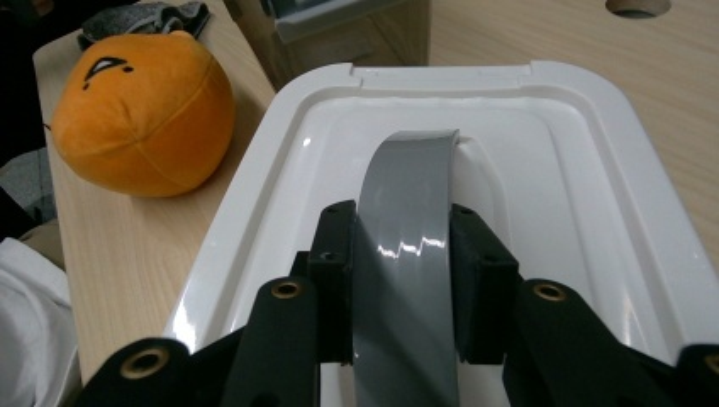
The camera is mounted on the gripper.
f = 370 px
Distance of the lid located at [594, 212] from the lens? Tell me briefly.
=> The camera is 12.6 cm from the lid located at [594, 212].
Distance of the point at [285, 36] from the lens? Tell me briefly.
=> The camera is 20.5 cm from the point at [285, 36].
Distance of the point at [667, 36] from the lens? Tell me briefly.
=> The camera is 29.4 cm from the point at [667, 36].
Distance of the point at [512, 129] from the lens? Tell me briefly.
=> The camera is 16.4 cm from the point at [512, 129].
